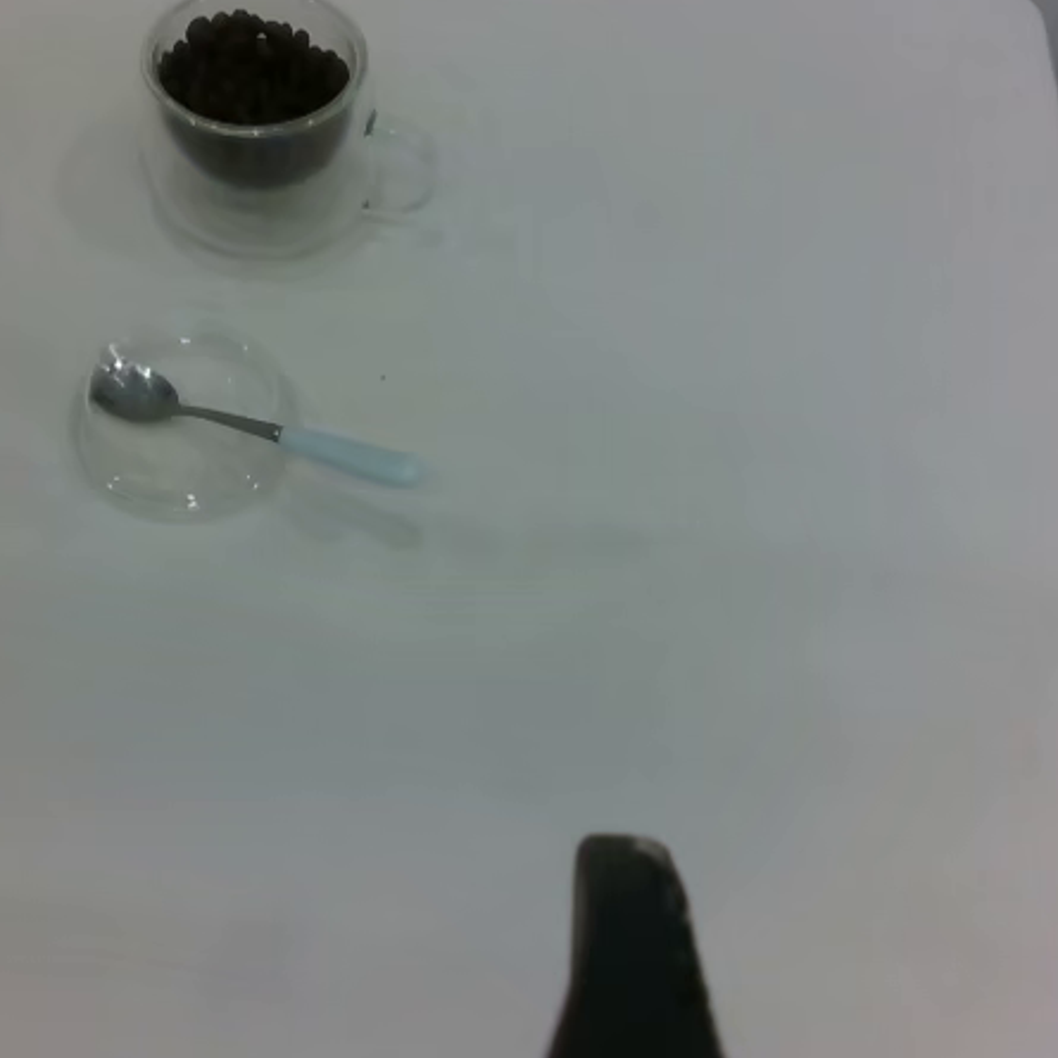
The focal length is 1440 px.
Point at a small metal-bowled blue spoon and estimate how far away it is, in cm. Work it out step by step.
Pixel: (127, 391)
Edges: (91, 375), (405, 486)
Apparent size = √((405 − 91)² + (486 − 375)²) = 333 px
Physical size ≈ 13.1 cm
Distance from the camera = focal length × physical size ÷ apparent size = 1440 × 13.1 ÷ 333 = 56.6 cm
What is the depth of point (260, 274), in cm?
60.7
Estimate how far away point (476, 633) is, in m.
0.521
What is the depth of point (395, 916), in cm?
46.7
